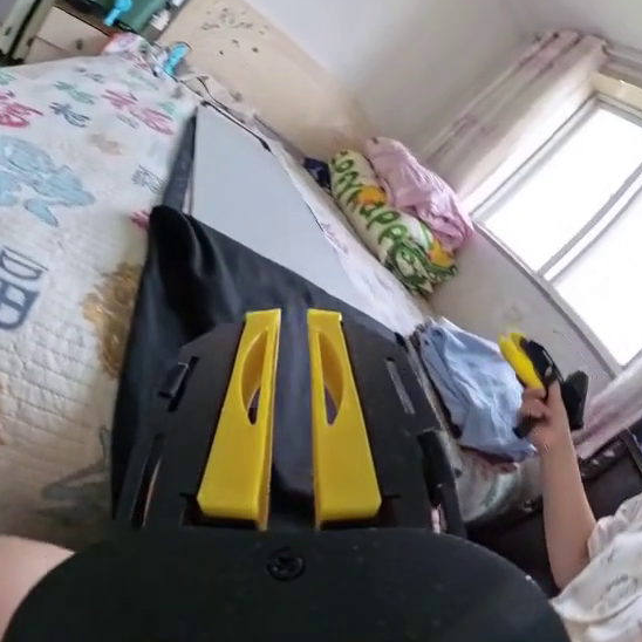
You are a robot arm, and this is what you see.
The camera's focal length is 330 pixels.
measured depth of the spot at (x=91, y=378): 27.5 cm
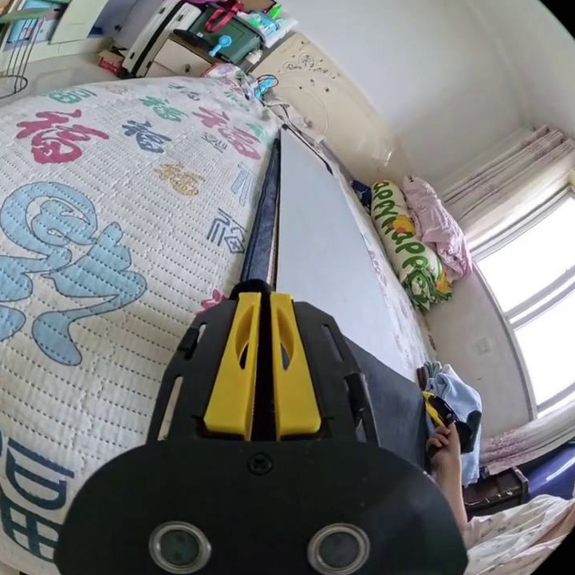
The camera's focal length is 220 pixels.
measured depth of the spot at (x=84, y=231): 19.3 cm
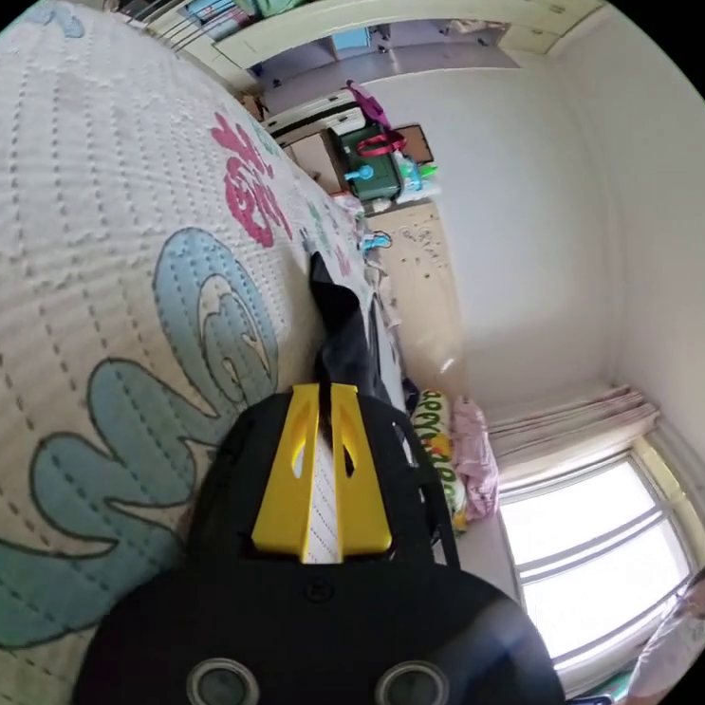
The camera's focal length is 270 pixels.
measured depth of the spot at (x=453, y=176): 242.1 cm
